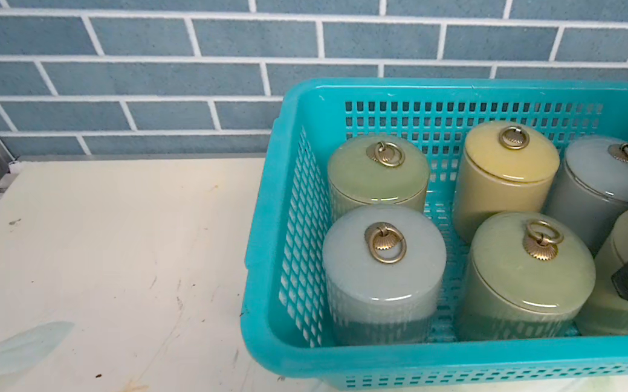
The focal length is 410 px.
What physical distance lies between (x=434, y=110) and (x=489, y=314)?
19.6 centimetres

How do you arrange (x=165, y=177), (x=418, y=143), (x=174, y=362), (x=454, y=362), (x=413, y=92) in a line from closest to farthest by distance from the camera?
(x=454, y=362), (x=174, y=362), (x=413, y=92), (x=418, y=143), (x=165, y=177)

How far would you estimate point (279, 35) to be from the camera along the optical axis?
0.430 m

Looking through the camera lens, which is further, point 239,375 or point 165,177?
point 165,177

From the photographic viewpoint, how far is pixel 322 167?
15.35 inches

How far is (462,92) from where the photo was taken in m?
0.360

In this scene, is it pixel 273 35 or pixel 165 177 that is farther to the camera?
pixel 165 177

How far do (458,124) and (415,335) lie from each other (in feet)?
0.675

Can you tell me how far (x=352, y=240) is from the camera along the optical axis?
25.8 cm

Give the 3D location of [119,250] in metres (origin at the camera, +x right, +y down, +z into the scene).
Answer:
(-0.168, 0.047, 0.409)

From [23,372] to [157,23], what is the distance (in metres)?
0.297

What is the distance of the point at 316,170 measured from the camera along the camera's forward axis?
1.231 ft

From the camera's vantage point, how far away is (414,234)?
0.256 m

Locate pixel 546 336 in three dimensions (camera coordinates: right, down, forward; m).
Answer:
(0.147, 0.084, 0.231)

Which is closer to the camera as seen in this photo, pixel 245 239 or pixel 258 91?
pixel 245 239

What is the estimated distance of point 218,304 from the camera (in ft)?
1.159

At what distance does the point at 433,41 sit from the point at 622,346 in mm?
326

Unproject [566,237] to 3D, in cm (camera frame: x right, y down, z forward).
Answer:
(16.6, 2.6, 23.9)

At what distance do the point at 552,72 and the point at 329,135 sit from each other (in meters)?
0.262

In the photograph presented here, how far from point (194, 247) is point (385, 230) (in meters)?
0.213

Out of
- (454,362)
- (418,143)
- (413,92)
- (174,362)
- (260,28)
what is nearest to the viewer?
(454,362)

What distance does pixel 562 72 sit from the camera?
41.4 centimetres

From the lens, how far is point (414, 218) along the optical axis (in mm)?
266
